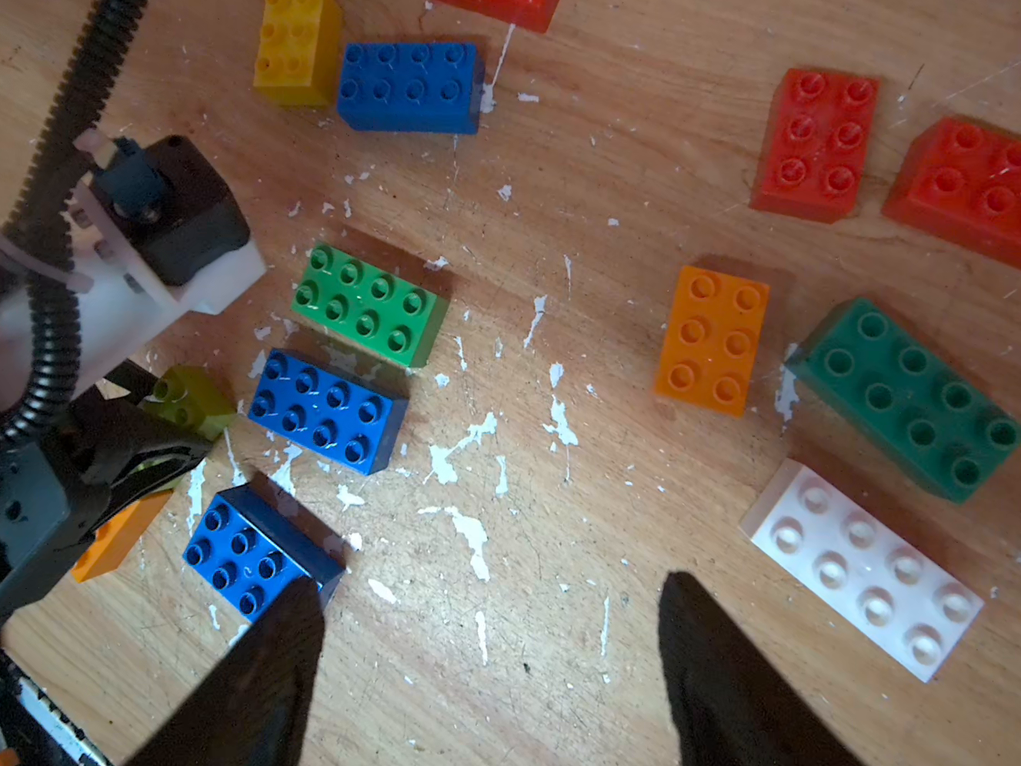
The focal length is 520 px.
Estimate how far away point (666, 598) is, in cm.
9.7
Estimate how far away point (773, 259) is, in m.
0.212
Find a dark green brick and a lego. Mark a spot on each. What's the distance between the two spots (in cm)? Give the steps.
Dark green brick: pixel (885, 383), depth ≈ 18.0 cm
Lego: pixel (1019, 202), depth ≈ 17.9 cm
Gap in the image plane ≈ 7.4 cm
Depth gap = 18.0 − 17.9 = 0.1 cm
Total distance = √(gap in the image plane² + depth gap²) = √(7.4² + 0.1²) = 7.4 cm
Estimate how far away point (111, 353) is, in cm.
16.6
